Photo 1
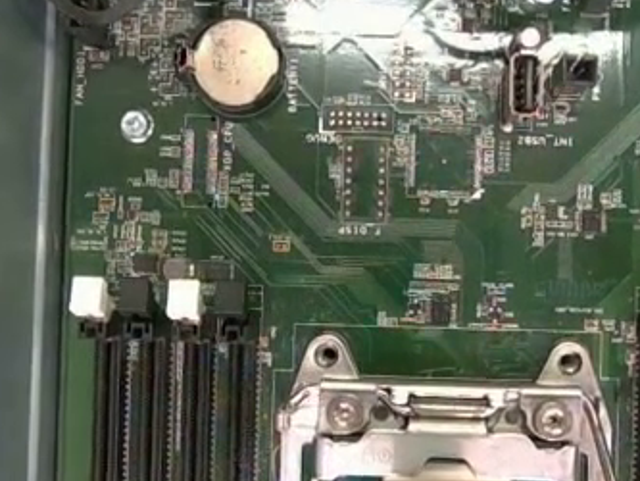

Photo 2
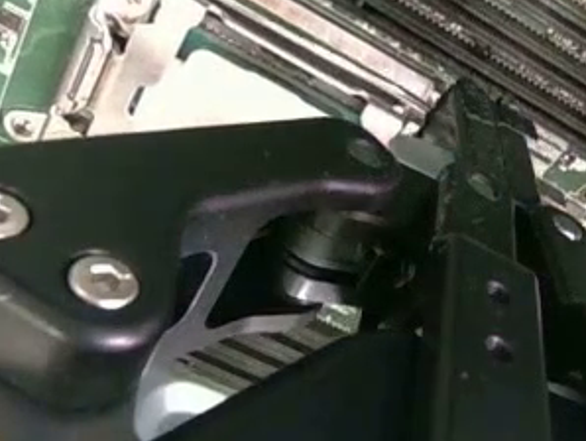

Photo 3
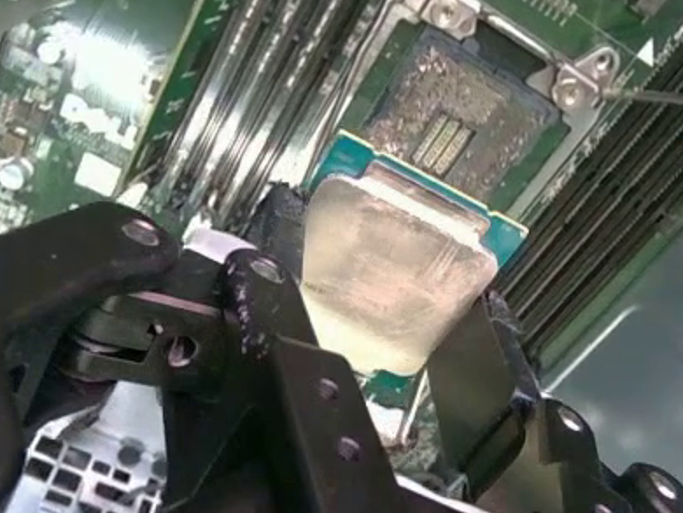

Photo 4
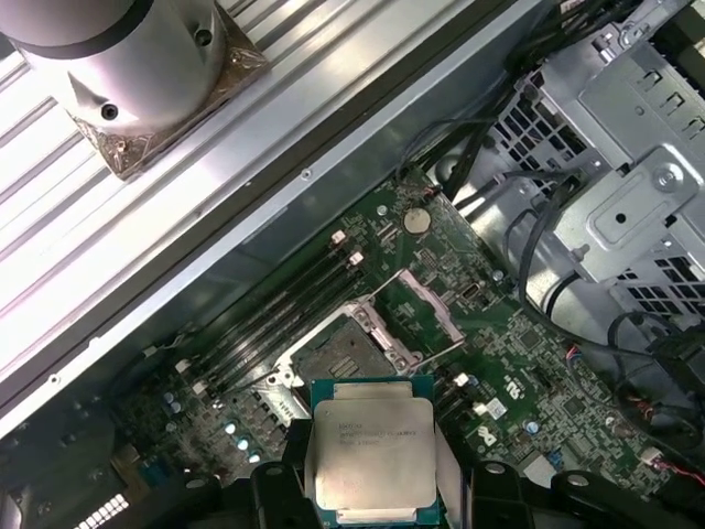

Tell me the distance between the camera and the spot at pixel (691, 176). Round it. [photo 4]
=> 0.25m.
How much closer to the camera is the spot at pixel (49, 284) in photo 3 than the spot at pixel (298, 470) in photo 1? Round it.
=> 0.09m.
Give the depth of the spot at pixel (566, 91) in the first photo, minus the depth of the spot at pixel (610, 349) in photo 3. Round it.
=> -0.08m.
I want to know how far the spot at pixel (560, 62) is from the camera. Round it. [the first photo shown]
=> 0.17m.
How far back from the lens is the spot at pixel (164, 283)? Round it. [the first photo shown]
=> 0.17m.
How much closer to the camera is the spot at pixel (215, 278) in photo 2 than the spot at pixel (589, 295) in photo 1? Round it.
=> 0.07m.
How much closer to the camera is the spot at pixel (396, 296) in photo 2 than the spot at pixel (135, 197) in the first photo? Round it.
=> 0.08m.
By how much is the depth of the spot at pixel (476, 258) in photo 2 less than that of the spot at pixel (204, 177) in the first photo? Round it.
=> 0.09m.
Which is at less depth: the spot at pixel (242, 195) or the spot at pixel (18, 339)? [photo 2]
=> The spot at pixel (18, 339).
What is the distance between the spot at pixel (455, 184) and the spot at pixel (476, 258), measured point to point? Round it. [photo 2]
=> 0.02m.
